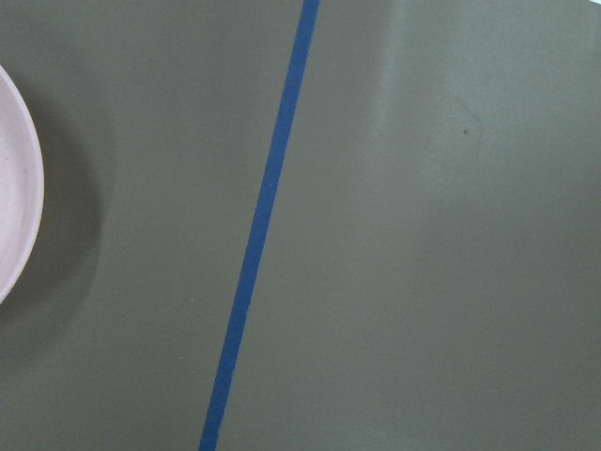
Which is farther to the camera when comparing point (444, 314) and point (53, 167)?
point (444, 314)

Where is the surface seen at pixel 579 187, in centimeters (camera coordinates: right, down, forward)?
(19.4, -2.8, 30.3)

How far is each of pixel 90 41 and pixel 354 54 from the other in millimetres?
159

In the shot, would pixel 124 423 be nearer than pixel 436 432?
Yes

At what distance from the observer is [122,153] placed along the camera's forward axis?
257mm

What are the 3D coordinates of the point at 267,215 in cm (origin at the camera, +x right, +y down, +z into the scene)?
(-2.1, -0.7, 27.0)

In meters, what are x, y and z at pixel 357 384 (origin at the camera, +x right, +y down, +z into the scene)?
(0.036, 0.100, 0.278)

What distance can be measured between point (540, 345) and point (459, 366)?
6.1cm

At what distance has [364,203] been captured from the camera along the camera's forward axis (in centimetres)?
27.9

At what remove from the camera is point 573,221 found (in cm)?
30.2

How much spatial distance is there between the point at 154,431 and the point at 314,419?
9.7 centimetres

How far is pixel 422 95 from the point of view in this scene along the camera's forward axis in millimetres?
285

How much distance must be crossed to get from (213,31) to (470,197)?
0.195 meters

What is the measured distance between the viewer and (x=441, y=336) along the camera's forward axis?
28.7cm

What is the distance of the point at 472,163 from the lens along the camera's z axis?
290mm

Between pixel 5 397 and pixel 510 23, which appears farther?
pixel 510 23

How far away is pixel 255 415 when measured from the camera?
10.57 inches

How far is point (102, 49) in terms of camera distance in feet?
0.838

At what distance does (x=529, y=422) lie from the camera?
297 mm

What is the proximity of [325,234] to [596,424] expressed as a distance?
0.778 ft

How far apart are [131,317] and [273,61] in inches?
6.98
